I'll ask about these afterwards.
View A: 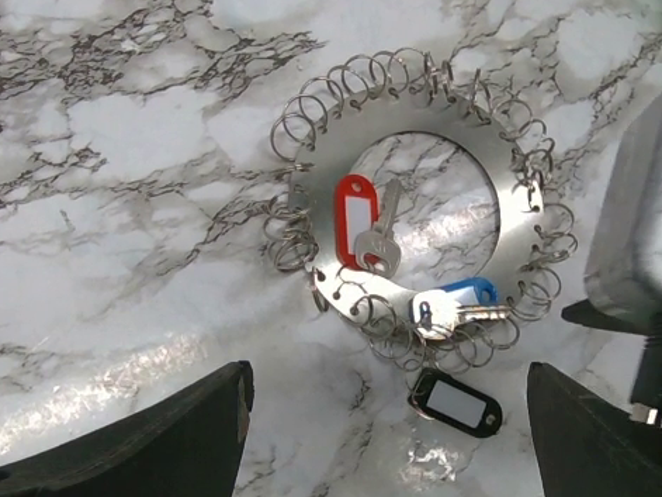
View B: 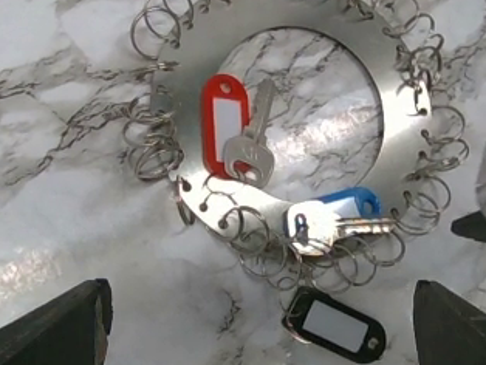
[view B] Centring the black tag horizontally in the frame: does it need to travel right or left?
left
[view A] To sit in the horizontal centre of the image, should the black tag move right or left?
left
